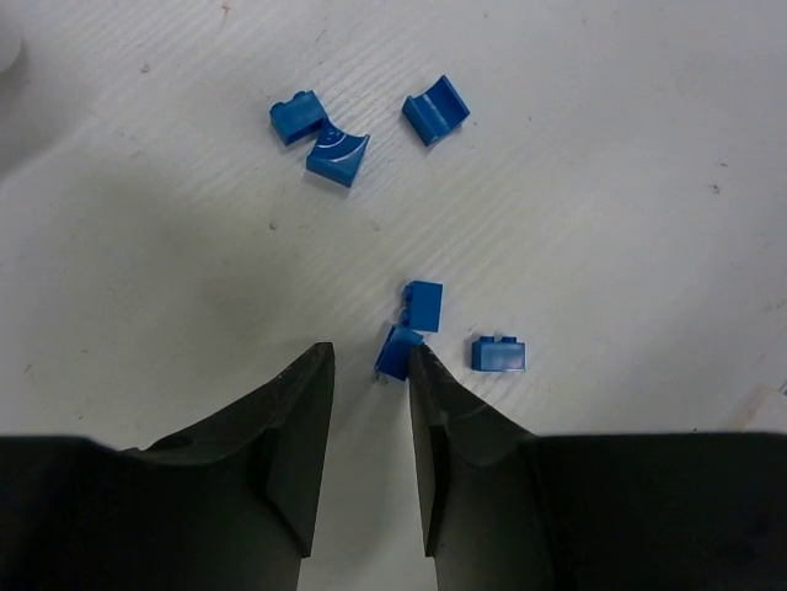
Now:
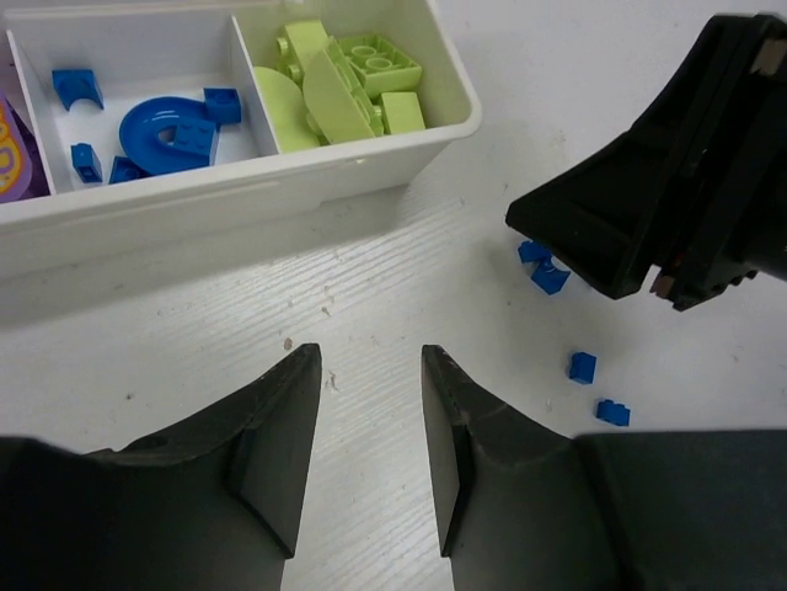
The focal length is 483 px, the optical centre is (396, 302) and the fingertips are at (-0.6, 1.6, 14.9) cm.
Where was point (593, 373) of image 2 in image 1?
[439, 309]
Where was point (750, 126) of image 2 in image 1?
out of view
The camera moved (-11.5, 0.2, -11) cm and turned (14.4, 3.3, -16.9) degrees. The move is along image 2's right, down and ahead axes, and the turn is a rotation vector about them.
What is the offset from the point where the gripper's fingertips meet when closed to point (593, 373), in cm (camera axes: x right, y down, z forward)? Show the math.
Same point in image 1: (439, 309)
Lens distortion: small
Without the rotation = (439, 309) rotated by (-14.4, -3.3, 16.9) degrees = (390, 440)
Disparity in x = 390 - 593 = -203 px
Pixels from centre = 390 - 396 = -6 px
Depth = (focal length * move right - pixels from centre * move ahead) / disparity = (483 * (-11.5) - (-6) * (-11)) / (-203) = (-5554.5 - 66) / (-203) = -5620.5 / (-203) = 27.7 cm
Right of the camera = (x - centre x) * depth / focal length = (593 - 396) * 27.7 / 483 = 11.3 cm
Down from the camera = (y - centre y) * depth / focal length = (373 - 302) * 27.7 / 483 = 4.1 cm
Offset = (right, down, depth) - fingertips = (11.3, 4.1, 27.7) - (-0.6, 1.6, 14.9) = (11.9, 2.5, 12.8) cm
Is that point where the fingertips would close? no
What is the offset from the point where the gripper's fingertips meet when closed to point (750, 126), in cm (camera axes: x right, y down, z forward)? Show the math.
Same point in image 1: out of view, so can't triangulate
Estimated depth: about 15.8 cm
Right of the camera: about 11.8 cm
Down from the camera: about -5.8 cm
Offset = (right, down, depth) - fingertips = (11.8, -5.8, 15.8) - (-0.6, 1.6, 14.9) = (12.4, -7.4, 0.9) cm
Is that point where the fingertips would close? no
